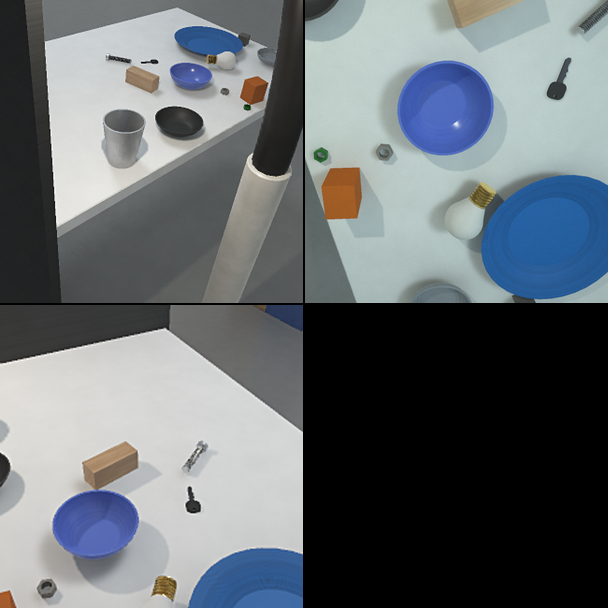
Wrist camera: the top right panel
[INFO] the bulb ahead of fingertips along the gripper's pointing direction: 26.6 cm.
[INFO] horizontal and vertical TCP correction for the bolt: 18.7 cm to the right, then 7.1 cm up.
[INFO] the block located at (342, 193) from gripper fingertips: 29.4 cm.
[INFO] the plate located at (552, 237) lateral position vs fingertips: 19.1 cm to the right.
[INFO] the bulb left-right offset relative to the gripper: 5.6 cm to the right.
